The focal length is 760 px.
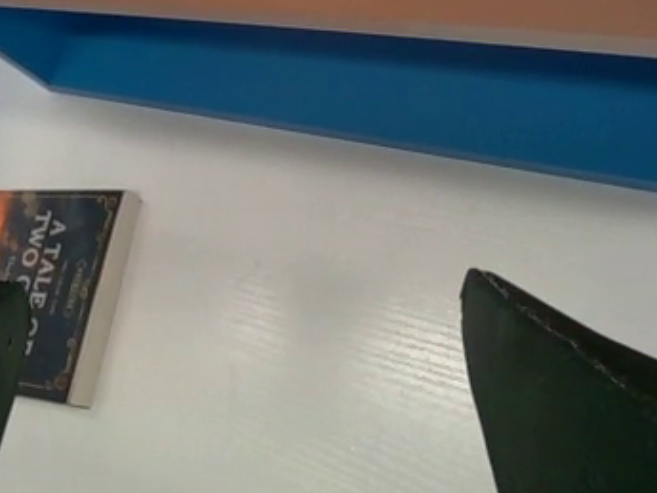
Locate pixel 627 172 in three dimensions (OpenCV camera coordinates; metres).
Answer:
(0.146, -0.037, 0.378)

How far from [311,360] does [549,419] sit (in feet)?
1.072

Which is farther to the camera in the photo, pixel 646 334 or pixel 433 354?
pixel 433 354

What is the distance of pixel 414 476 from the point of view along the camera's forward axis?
385mm

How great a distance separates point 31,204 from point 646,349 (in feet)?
1.330

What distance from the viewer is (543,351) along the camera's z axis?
10.6 cm

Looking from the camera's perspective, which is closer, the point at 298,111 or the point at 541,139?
the point at 541,139

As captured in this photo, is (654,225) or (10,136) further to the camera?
(10,136)

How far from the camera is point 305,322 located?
17.11 inches

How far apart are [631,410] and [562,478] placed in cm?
2.2

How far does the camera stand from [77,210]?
0.507m

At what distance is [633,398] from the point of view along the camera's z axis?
0.281ft

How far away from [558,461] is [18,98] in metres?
0.599

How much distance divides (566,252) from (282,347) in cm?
16.3

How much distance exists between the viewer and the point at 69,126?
56.6cm

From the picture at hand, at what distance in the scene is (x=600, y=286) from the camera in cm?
37.7

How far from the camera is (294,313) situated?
0.440 m

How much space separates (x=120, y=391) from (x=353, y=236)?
177 mm

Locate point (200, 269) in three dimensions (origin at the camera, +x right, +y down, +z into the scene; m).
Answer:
(-0.082, 0.014, 0.475)

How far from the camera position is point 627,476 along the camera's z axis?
0.083 meters

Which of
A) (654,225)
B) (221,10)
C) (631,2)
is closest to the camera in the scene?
(631,2)

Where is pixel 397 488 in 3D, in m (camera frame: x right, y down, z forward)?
(0.033, 0.120, 0.387)

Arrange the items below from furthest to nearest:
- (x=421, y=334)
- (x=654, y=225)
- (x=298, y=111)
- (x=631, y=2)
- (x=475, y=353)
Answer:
(x=298, y=111) > (x=421, y=334) > (x=654, y=225) > (x=631, y=2) > (x=475, y=353)
